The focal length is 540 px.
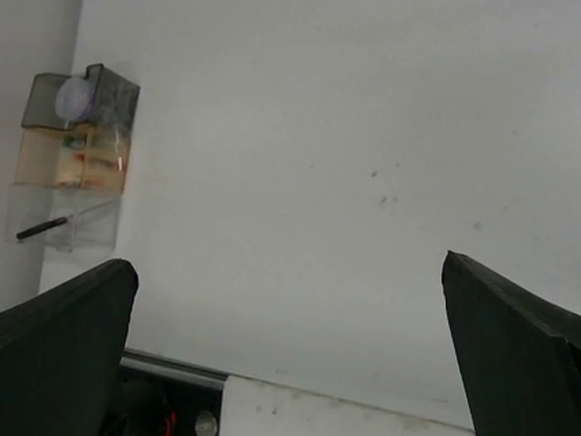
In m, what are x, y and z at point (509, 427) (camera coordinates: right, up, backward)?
(0.042, -0.040, -0.103)

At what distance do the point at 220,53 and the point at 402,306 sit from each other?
14.52 inches

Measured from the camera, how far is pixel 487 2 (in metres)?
0.46

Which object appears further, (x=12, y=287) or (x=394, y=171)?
(x=12, y=287)

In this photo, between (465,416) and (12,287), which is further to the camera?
(12,287)

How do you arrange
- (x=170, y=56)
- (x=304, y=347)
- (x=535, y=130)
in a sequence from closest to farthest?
(x=535, y=130)
(x=304, y=347)
(x=170, y=56)

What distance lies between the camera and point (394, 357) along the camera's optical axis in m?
0.46

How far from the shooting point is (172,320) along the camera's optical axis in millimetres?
625

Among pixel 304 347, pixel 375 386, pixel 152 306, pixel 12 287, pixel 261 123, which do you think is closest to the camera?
pixel 375 386

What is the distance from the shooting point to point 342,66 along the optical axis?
21.07 inches

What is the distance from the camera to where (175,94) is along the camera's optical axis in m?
0.68

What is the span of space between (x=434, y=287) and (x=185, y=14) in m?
0.47

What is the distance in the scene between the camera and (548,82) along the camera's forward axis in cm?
41.7

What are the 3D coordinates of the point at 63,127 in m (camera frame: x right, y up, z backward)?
(-0.301, 0.120, -0.718)

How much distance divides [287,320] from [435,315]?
151 millimetres

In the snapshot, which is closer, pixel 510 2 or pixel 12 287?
pixel 510 2

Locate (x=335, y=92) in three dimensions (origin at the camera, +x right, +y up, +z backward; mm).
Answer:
(45, 126, -536)

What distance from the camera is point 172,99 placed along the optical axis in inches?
26.68

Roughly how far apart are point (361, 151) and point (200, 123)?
8.85 inches

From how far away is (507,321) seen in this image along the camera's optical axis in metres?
0.10

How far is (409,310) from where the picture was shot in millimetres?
461

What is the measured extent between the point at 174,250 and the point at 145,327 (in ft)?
0.33

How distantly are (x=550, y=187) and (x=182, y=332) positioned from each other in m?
0.41
